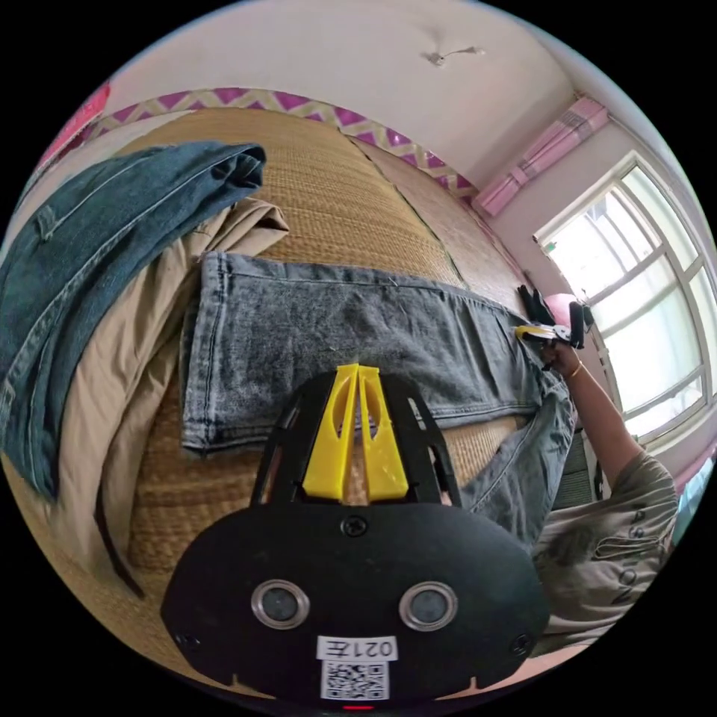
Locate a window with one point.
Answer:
(650, 299)

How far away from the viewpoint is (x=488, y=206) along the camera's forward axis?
1904 millimetres

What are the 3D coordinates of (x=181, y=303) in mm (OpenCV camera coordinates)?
(-189, -64, 167)

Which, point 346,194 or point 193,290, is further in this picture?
point 346,194

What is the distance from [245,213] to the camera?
22.6 cm

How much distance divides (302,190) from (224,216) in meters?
0.28

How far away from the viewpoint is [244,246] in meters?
0.23

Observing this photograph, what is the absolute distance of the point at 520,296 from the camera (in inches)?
41.36

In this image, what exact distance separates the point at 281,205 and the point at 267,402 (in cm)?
39.2

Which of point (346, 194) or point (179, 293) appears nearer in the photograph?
point (179, 293)

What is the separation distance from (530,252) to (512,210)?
0.62 meters

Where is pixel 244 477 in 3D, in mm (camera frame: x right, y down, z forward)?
(-102, 98, 152)

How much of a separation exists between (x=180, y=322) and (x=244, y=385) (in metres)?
0.10

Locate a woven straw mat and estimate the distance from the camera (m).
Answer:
(336, 193), 0.443 m

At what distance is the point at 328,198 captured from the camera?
415 mm

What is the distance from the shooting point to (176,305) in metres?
0.16

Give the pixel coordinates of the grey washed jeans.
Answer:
[336,335]

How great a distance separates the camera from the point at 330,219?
382 millimetres

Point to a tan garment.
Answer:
(141, 358)

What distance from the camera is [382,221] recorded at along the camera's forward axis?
1.581 feet
